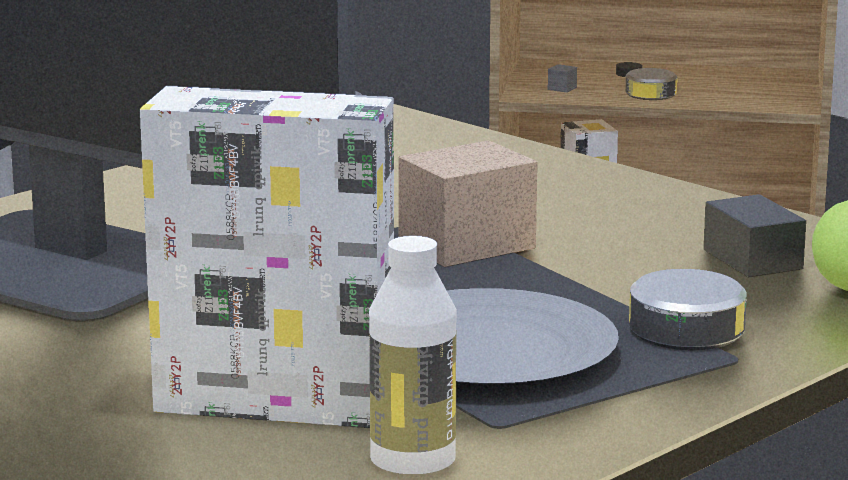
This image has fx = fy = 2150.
please estimate depth for the box located at (754, 235)
In meters, please. Round it.
Answer: 1.7 m
Test: the can located at (687, 309) width greater than 0.04 m?
Answer: yes
For the log: distance between the box located at (754, 235) and the bottle located at (412, 363)? In meters, please. Round it.
Answer: 0.5 m
Tell me the distance from the viewpoint to the can located at (687, 309). In meters, please. Round it.
Answer: 1.5 m
